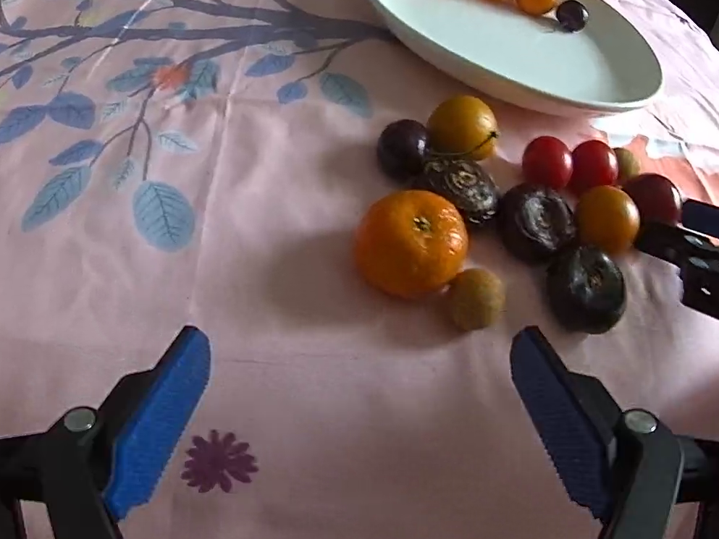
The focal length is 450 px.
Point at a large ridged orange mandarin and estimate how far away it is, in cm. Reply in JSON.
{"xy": [411, 244], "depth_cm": 16.3}
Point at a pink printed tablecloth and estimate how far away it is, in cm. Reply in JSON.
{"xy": [68, 330], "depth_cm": 15.1}
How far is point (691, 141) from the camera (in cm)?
28.5
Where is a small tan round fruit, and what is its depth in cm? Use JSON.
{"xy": [476, 298], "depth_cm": 16.6}
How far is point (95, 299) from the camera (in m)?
0.162
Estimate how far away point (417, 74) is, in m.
0.278
